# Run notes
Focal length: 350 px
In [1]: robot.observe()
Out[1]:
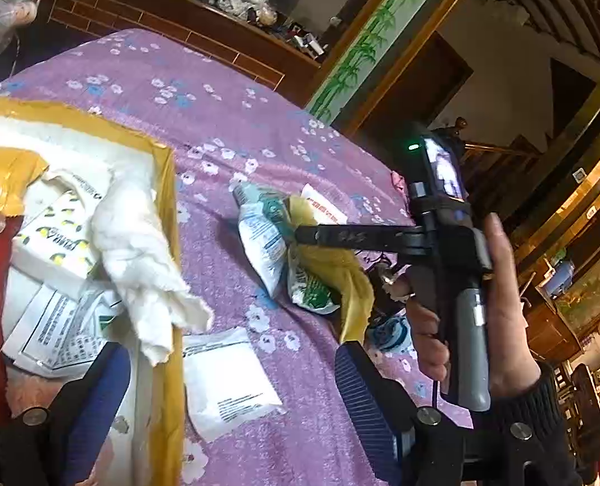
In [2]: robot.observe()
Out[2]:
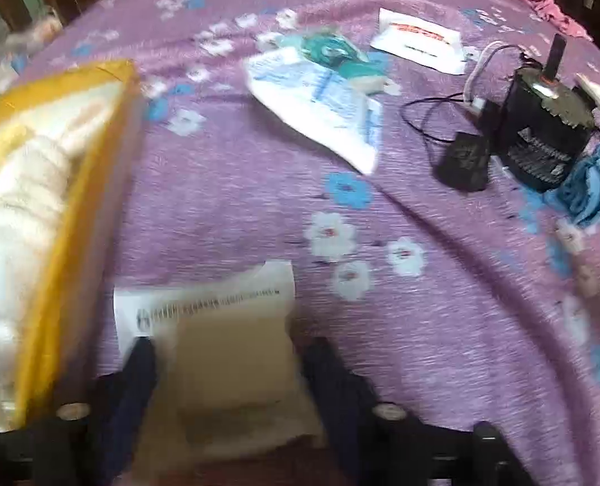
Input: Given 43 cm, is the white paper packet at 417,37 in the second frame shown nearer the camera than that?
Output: yes
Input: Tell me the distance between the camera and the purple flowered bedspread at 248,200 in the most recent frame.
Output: 16.1 cm.
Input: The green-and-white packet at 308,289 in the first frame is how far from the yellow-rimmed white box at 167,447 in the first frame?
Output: approx 20.6 cm
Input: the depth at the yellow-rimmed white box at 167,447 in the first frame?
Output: Around 12.3 cm.
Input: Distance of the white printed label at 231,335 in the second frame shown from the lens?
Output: The camera is 12.4 cm from the white printed label at 231,335 in the second frame shown.
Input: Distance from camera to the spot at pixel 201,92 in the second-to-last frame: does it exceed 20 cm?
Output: yes
